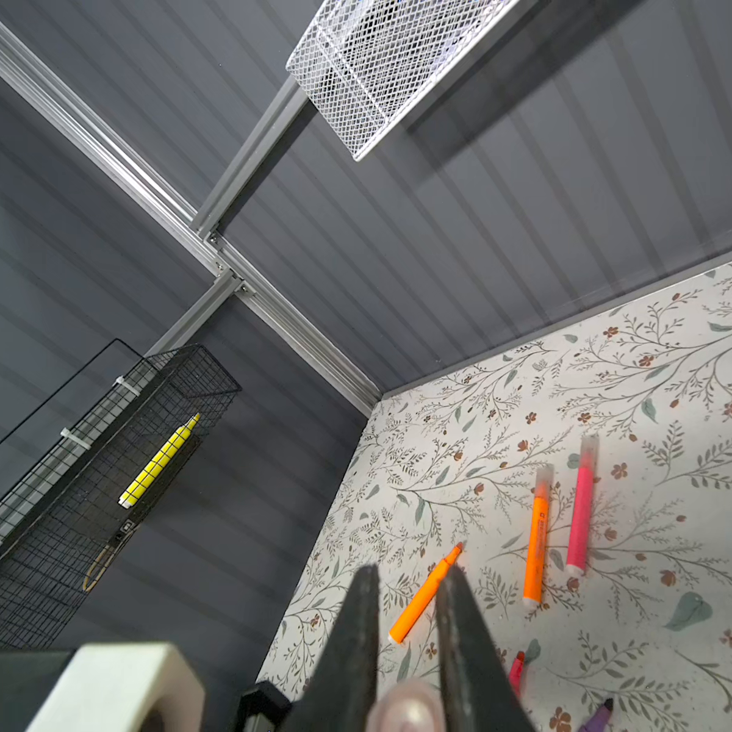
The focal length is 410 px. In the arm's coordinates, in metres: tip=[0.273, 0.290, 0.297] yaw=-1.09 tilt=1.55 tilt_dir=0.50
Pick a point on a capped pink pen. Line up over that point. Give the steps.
Capped pink pen: at (580, 507)
Where the gripper would land: below the picture
Offset right in the picture ≈ -0.015 m
Offset up in the picture ≈ 0.218 m
Picture right, in the arm's axes = (cos(yaw), sin(yaw)) = (cos(-1.09), sin(-1.09)) = (0.462, -0.887)
Picture up, in the arm's axes = (-sin(yaw), cos(yaw)) = (0.887, 0.462)
Move = offset right × picture right + offset up × picture up = -0.015 × (0.462, -0.887) + 0.218 × (0.887, 0.462) = (0.186, 0.114) m
New position = tip + move = (0.273, 0.290) + (0.186, 0.114) = (0.459, 0.404) m
Distance to move = √(0.186² + 0.114²) = 0.218 m
Already lined up (within 0.02 m)? 0.218 ≥ 0.02, so no
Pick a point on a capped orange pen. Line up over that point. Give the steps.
Capped orange pen: at (537, 538)
Where the gripper would land: below the picture
Offset right in the picture ≈ -0.064 m
Offset up in the picture ≈ 0.212 m
Picture right, in the arm's axes = (cos(yaw), sin(yaw)) = (cos(-1.09), sin(-1.09)) = (0.462, -0.887)
Picture up, in the arm's axes = (-sin(yaw), cos(yaw)) = (0.887, 0.462)
Move = offset right × picture right + offset up × picture up = -0.064 × (0.462, -0.887) + 0.212 × (0.887, 0.462) = (0.158, 0.155) m
New position = tip + move = (0.273, 0.290) + (0.158, 0.155) = (0.431, 0.445) m
Distance to move = √(0.158² + 0.155²) = 0.221 m
Already lined up (within 0.02 m)? 0.221 ≥ 0.02, so no
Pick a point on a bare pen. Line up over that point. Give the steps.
Bare pen: at (424, 596)
Where the gripper would land: below the picture
Offset right in the picture ≈ -0.209 m
Offset up in the picture ≈ 0.220 m
Picture right, in the arm's axes = (cos(yaw), sin(yaw)) = (cos(-1.09), sin(-1.09)) = (0.462, -0.887)
Picture up, in the arm's axes = (-sin(yaw), cos(yaw)) = (0.887, 0.462)
Move = offset right × picture right + offset up × picture up = -0.209 × (0.462, -0.887) + 0.220 × (0.887, 0.462) = (0.099, 0.287) m
New position = tip + move = (0.273, 0.290) + (0.099, 0.287) = (0.372, 0.577) m
Distance to move = √(0.099² + 0.287²) = 0.304 m
Already lined up (within 0.02 m)? 0.304 ≥ 0.02, so no
